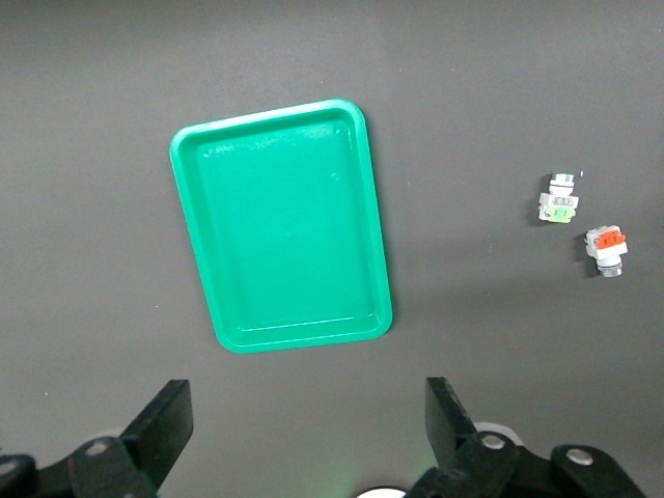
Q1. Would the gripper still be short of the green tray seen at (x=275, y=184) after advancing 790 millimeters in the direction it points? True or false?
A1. False

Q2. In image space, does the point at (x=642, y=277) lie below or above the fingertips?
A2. In the picture, the point at (x=642, y=277) is above the fingertips.

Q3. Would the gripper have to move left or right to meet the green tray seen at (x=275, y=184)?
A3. left

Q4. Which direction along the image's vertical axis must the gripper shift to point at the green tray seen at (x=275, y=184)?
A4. Go up.

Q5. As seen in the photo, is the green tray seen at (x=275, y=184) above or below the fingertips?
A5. In the photo, the green tray seen at (x=275, y=184) is above the fingertips.

